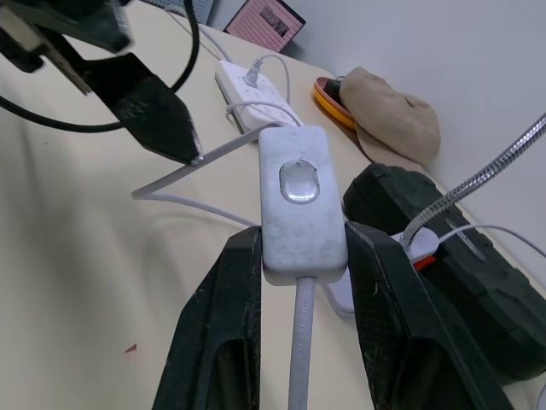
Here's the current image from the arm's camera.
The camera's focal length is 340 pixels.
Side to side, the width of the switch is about 12 mm.
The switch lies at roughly 100 mm from the camera.
